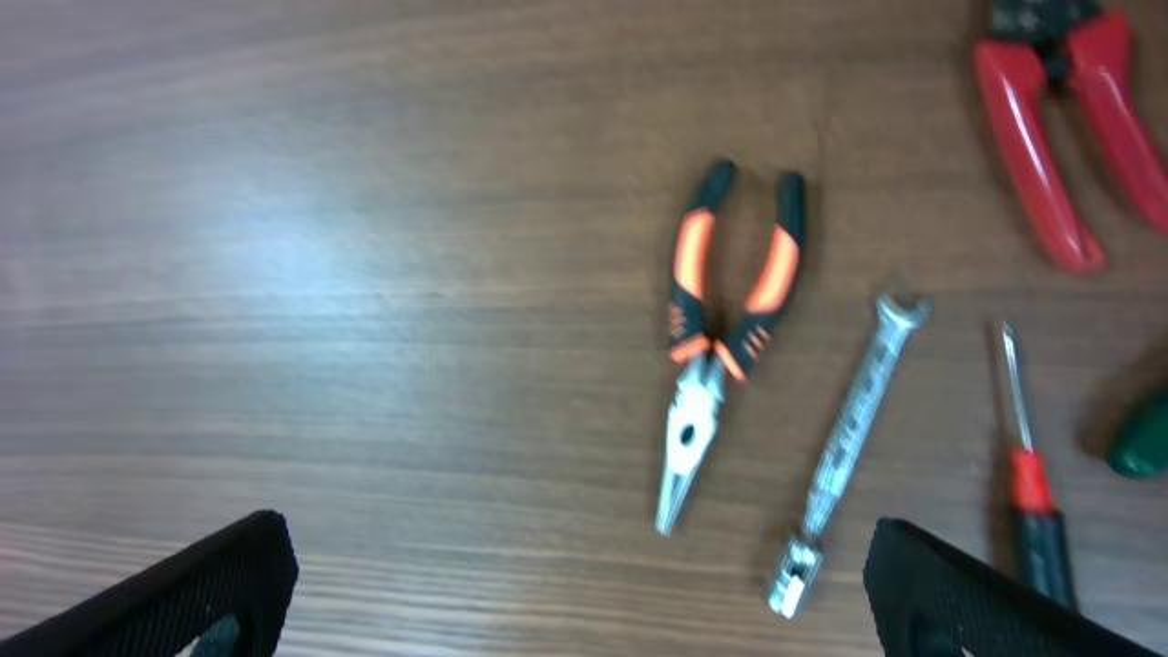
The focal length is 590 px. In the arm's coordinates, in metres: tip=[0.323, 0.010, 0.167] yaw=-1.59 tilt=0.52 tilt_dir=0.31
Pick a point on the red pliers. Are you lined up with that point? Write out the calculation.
Red pliers: pixel (1055, 46)
Spot straight below the gripper: (652, 426)
Offset right in the picture ≈ 0.163 m
Offset up in the picture ≈ 0.157 m
Picture right, in the arm's axes = (cos(yaw), sin(yaw)) = (cos(-1.59), sin(-1.59)) = (-0.019, -1.000)
Picture up, in the arm's axes = (-sin(yaw), cos(yaw)) = (1.000, -0.019)
Move = offset right * picture right + offset up * picture up = 0.163 * (-0.019, -1.000) + 0.157 * (1.000, -0.019) = (0.154, -0.166) m
Goal = tip + move = (0.323, 0.010) + (0.154, -0.166) = (0.477, -0.156) m
Distance to move = sqrt(0.154^2 + (-0.166)^2) = 0.226 m
Lined up (within 0.02 m)? 0.226 >= 0.02, so no
